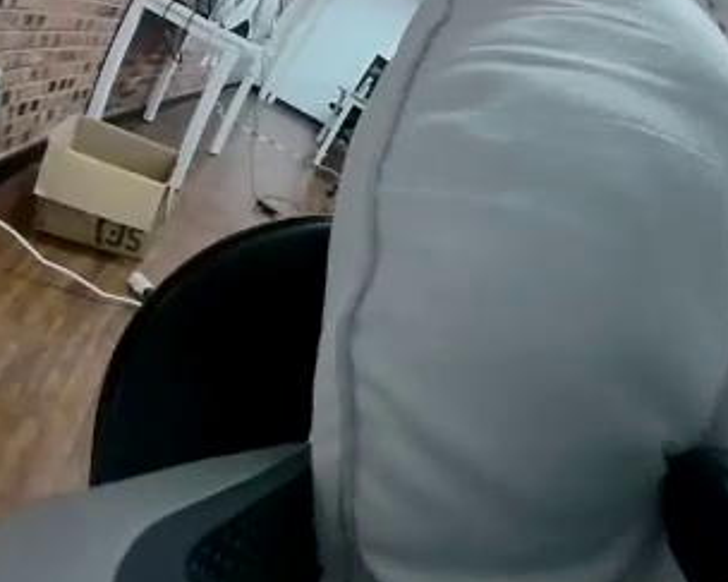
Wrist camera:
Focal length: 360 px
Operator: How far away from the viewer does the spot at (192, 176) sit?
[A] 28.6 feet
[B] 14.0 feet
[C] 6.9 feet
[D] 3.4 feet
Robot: [C]
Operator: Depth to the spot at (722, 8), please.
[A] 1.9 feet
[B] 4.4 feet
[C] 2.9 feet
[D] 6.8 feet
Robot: [B]
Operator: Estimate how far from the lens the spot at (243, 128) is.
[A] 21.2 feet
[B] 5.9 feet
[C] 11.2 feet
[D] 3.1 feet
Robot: [C]
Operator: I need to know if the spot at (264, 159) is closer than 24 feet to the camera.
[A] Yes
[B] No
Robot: [A]
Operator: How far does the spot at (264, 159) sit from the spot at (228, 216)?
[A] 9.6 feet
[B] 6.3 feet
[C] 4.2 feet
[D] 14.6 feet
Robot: [C]
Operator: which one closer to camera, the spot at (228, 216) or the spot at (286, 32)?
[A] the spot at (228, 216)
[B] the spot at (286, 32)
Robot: [A]
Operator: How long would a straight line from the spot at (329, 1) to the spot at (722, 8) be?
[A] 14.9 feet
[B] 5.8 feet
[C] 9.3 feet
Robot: [A]
